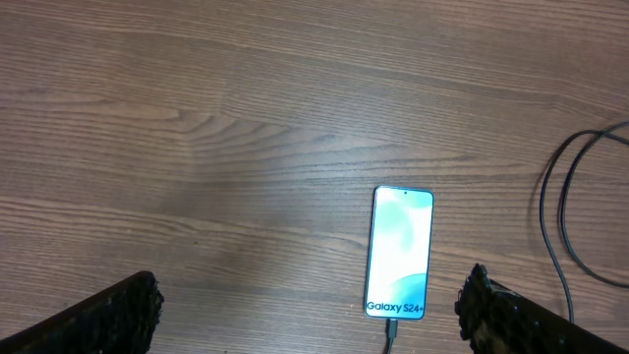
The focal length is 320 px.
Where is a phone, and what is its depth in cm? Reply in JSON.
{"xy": [396, 288], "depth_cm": 38.6}
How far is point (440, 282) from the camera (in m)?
0.40
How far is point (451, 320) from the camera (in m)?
0.40
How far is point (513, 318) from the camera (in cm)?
7.3
